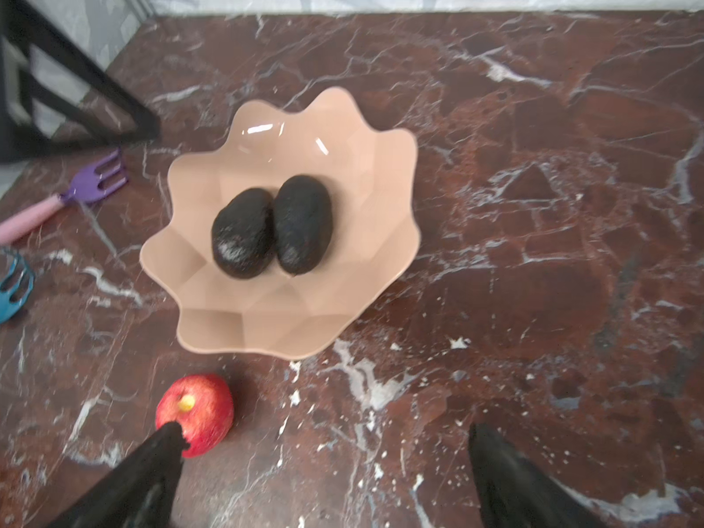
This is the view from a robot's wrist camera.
**Question:** Would the fruit bowl go between two walls 23 in apart? (Y/N)
**Answer:** Y.

**Question:** which of the pink handle and the red apple does the camera see from farther away
**Answer:** The pink handle.

